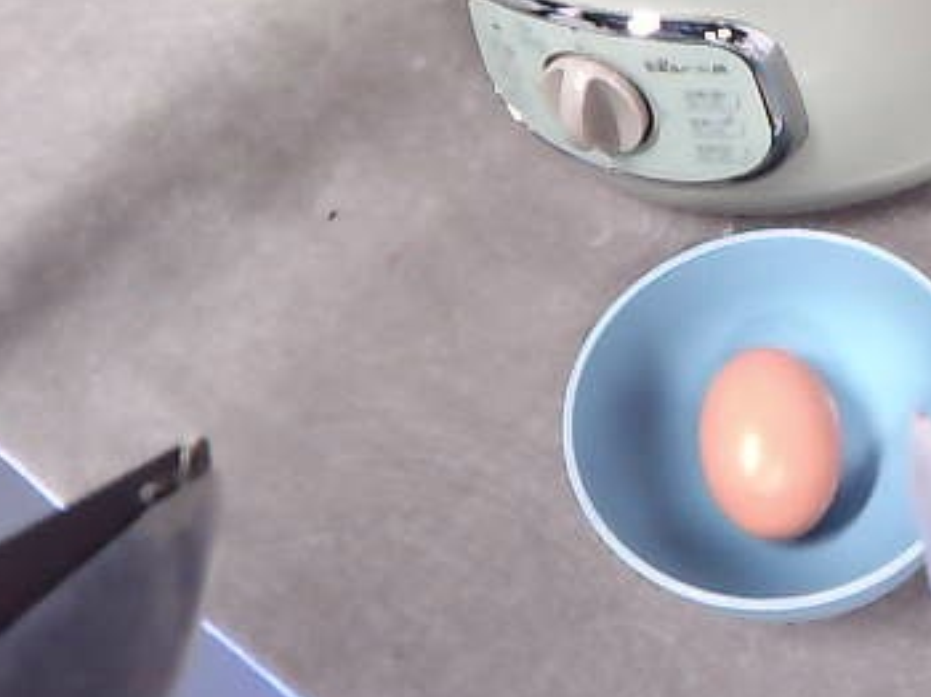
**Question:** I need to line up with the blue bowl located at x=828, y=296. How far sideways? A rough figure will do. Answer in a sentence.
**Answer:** To line the gripper up with the blue bowl located at x=828, y=296, it needs to move 8cm to the right.

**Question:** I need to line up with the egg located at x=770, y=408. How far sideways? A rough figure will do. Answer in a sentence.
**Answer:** To line the gripper up with the egg located at x=770, y=408, it needs to move 6cm to the right.

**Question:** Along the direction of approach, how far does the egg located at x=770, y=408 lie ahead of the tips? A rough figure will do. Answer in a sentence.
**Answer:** For the fingertips to be even with the egg located at x=770, y=408, the arm must advance 20cm.

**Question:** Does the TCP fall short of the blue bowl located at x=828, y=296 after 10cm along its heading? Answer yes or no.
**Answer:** Yes.

